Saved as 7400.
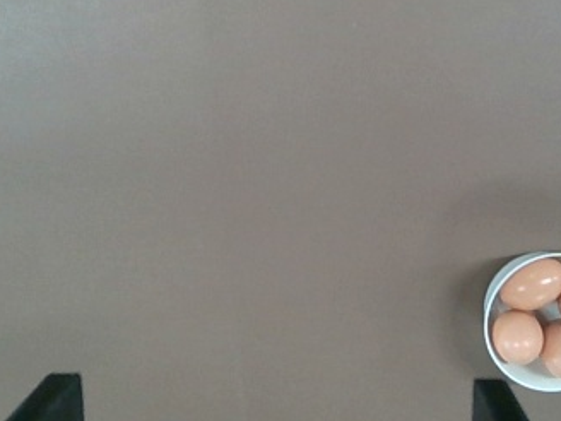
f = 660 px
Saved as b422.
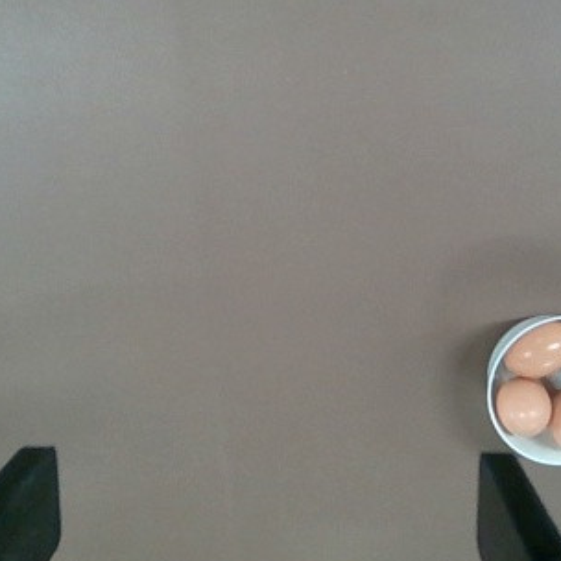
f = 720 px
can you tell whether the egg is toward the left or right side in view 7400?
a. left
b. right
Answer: b. right
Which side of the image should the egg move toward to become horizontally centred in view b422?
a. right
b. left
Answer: b. left
